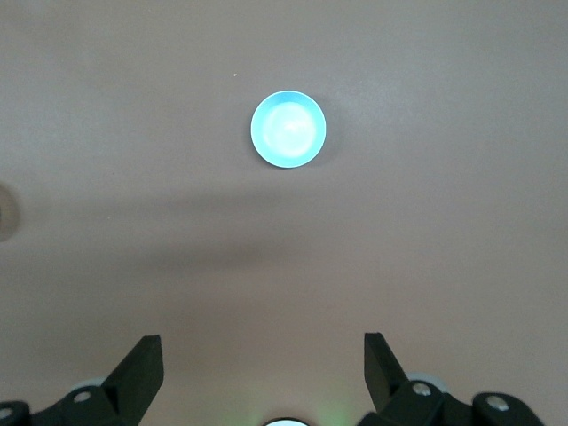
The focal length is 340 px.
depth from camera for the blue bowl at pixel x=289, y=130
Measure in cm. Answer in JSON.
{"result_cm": 57.9}

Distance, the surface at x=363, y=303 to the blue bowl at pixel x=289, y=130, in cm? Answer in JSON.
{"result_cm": 34.1}

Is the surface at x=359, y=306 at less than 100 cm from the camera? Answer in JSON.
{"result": true}

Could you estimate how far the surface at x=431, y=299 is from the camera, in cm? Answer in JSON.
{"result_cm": 63.3}

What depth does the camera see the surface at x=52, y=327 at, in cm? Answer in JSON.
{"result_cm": 67.2}

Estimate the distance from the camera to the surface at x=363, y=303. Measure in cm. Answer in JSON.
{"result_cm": 63.9}

